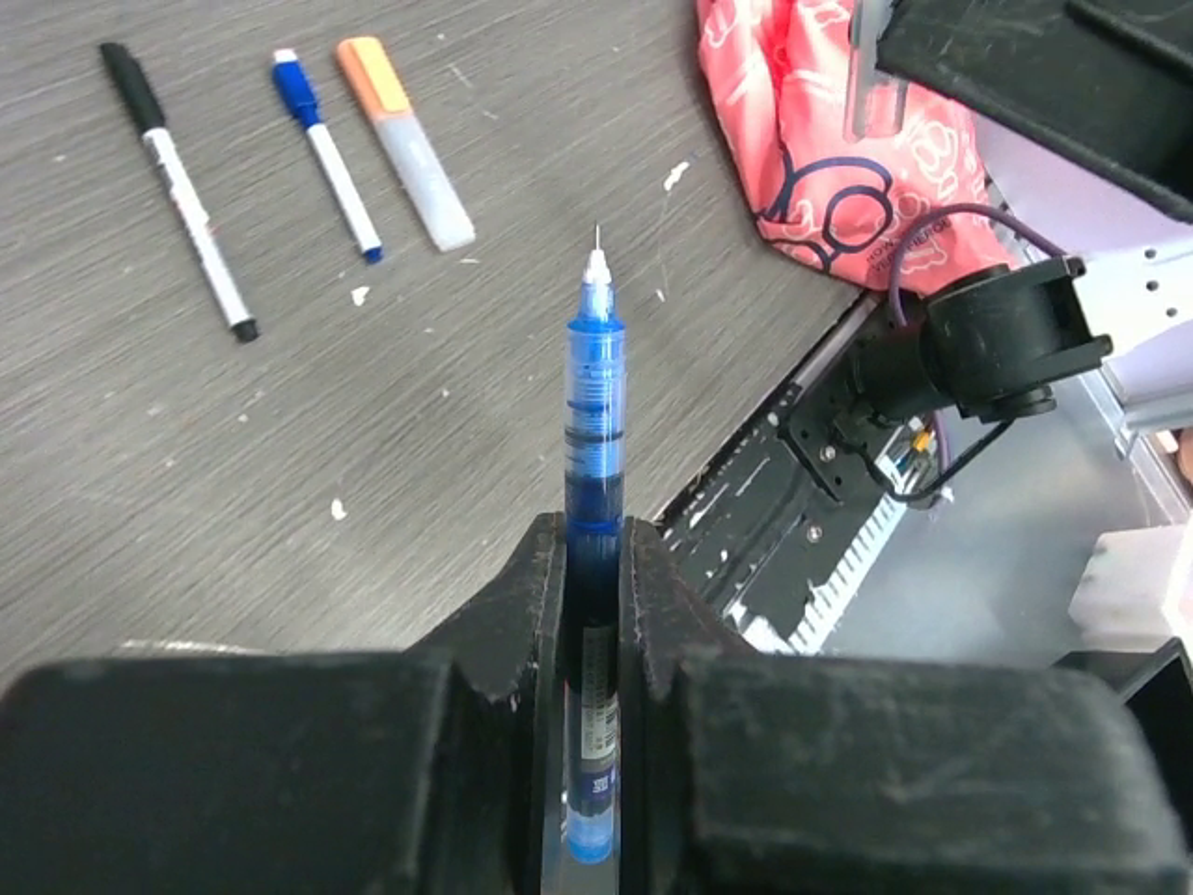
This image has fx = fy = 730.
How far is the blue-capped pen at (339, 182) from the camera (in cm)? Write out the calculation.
Real size ≈ 11.1 cm
Opposite edges: (277, 51), (376, 260)
Size in pixels = √((376 - 277)² + (260 - 51)²) = 231 px
Depth = focal length · real size / size in pixels = 730 · 11.1 / 231 = 35.1 cm
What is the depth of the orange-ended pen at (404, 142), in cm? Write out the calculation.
Real size ≈ 11.6 cm
Opposite edges: (352, 38), (457, 246)
Size in pixels = √((457 - 352)² + (246 - 38)²) = 233 px
Depth = focal length · real size / size in pixels = 730 · 11.6 / 233 = 36.3 cm
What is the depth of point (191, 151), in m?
0.332
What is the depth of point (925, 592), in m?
0.519
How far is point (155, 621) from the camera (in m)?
0.289
